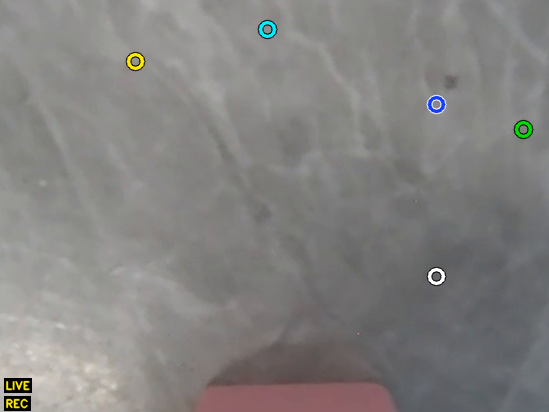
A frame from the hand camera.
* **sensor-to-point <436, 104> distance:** 8.0 cm
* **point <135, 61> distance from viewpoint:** 7.9 cm
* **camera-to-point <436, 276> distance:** 8.3 cm
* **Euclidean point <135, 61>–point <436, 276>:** 5.2 cm
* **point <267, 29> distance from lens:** 7.9 cm
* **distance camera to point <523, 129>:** 8.0 cm
